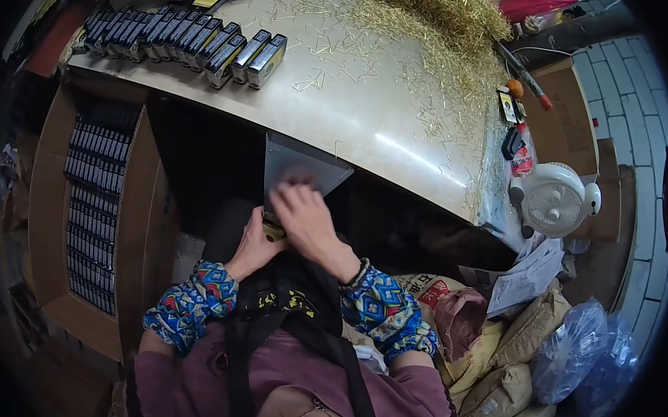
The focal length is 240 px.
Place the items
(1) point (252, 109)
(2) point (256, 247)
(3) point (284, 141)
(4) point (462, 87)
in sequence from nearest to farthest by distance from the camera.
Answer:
(1) point (252, 109)
(3) point (284, 141)
(2) point (256, 247)
(4) point (462, 87)

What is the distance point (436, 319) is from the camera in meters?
0.62

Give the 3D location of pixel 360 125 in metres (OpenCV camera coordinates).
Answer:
(0.043, -0.134, 0.360)

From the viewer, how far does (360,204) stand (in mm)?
1146

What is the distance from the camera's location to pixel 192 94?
272 mm

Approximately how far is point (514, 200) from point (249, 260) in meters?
0.68

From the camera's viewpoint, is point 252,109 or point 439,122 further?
point 439,122

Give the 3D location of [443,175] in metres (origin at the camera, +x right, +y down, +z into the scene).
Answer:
(0.216, -0.064, 0.422)

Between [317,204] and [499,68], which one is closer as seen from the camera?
[317,204]

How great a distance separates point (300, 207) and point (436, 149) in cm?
28.1

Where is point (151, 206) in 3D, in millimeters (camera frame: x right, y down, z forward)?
(-414, 1, 414)

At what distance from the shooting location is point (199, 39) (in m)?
0.22

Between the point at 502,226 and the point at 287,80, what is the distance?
58.3 centimetres

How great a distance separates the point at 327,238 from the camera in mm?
362

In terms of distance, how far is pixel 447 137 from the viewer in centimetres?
42.2

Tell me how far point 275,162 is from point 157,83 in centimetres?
24.6

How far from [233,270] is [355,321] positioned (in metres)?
0.23

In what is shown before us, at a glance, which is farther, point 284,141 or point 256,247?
point 256,247

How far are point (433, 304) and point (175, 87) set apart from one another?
0.84m

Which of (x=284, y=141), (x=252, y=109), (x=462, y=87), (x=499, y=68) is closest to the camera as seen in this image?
(x=252, y=109)

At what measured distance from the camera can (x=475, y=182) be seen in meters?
0.45

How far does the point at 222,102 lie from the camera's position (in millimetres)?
288

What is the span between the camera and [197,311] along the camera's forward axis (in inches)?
11.85
